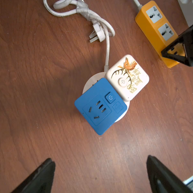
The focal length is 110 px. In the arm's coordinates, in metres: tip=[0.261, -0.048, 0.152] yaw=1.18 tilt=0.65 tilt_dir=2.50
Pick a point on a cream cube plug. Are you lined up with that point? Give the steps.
Cream cube plug: at (127, 77)
Where the gripper would land if lowered vertically: (90, 133)
Offset right in the image ≈ 0.050 m
Offset up in the image ≈ 0.090 m
Image right, in the arm's axes = (cos(yaw), sin(yaw)) = (cos(1.18), sin(1.18)) = (0.381, 0.925)
Image up, in the arm's axes = (-sin(yaw), cos(yaw)) = (-0.925, 0.381)
Move = offset right · image right + offset up · image up = 0.050 · (0.381, 0.925) + 0.090 · (-0.925, 0.381) = (-0.064, 0.081) m
Goal = tip + move = (0.261, -0.048) + (-0.064, 0.081) = (0.197, 0.033) m
Length of the move = √((-0.064)² + 0.081²) = 0.103 m
Lined up (within 0.02 m)? 0.103 ≥ 0.02, so no
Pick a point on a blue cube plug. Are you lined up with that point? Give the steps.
Blue cube plug: at (100, 107)
Where the gripper would land if lowered vertically: (90, 133)
Offset right in the image ≈ 0.007 m
Offset up in the image ≈ 0.047 m
Image right, in the arm's axes = (cos(yaw), sin(yaw)) = (cos(1.18), sin(1.18)) = (0.381, 0.925)
Image up, in the arm's axes = (-sin(yaw), cos(yaw)) = (-0.925, 0.381)
Move = offset right · image right + offset up · image up = 0.007 · (0.381, 0.925) + 0.047 · (-0.925, 0.381) = (-0.041, 0.024) m
Goal = tip + move = (0.261, -0.048) + (-0.041, 0.024) = (0.220, -0.024) m
Length of the move = √((-0.041)² + 0.024²) = 0.048 m
Lined up (within 0.02 m)? 0.048 ≥ 0.02, so no
